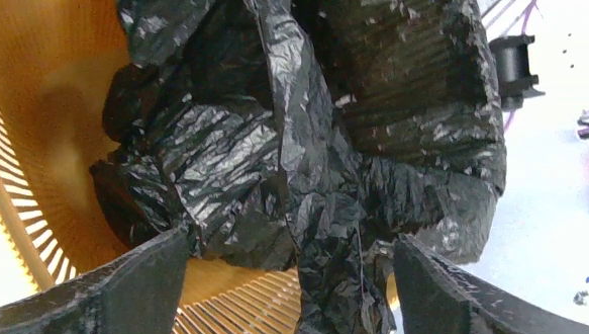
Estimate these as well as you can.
> what is distance between the spot at 578,285 and the spot at 144,252
Report lengths in centimeters.
89 cm
> Does the gap between the lens and the spot at 473,90 exceed 20 cm? Return a boolean.
true
> Tell me which of the spot at 578,285 and the spot at 98,326 is more distant from the lens.
the spot at 578,285
> Checking: how far is the spot at 507,212 from my camera right now (centimeters)?
70 cm
